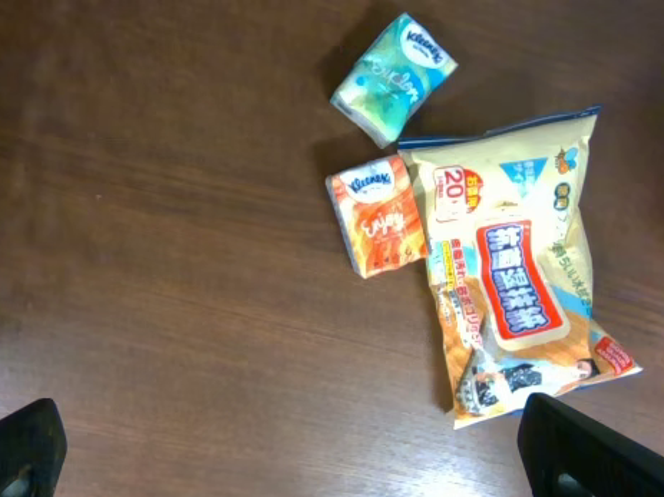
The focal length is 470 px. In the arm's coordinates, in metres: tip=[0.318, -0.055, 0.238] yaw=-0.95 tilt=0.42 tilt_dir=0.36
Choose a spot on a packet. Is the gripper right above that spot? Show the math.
Packet: at (403, 66)
Going straight down, the gripper lands at: (255, 286)
Gap right in the picture ≈ 0.097 m
Gap up in the picture ≈ 0.153 m
Picture right, in the arm's axes = (cos(yaw), sin(yaw)) = (cos(-0.95), sin(-0.95)) = (0.582, -0.813)
Picture up, in the arm's axes = (-sin(yaw), cos(yaw)) = (0.813, 0.582)
Move = gap right × picture right + gap up × picture up = 0.097 × (0.582, -0.813) + 0.153 × (0.813, 0.582) = (0.181, 0.010) m
Goal = tip + move = (0.318, -0.055) + (0.181, 0.010) = (0.499, -0.045) m
Length of the move = √(0.181² + 0.010²) = 0.181 m
Lined up (within 0.02 m)? 0.181 ≥ 0.02, so no
